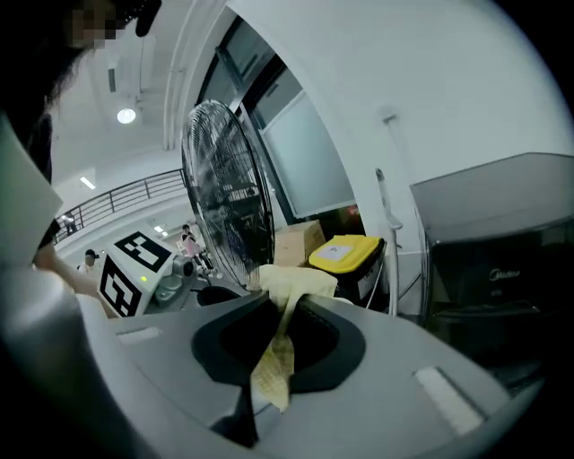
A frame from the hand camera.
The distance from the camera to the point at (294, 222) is 176.5 cm.
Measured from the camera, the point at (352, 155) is 74.1 cm away.
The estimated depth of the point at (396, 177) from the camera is 61.6 cm.
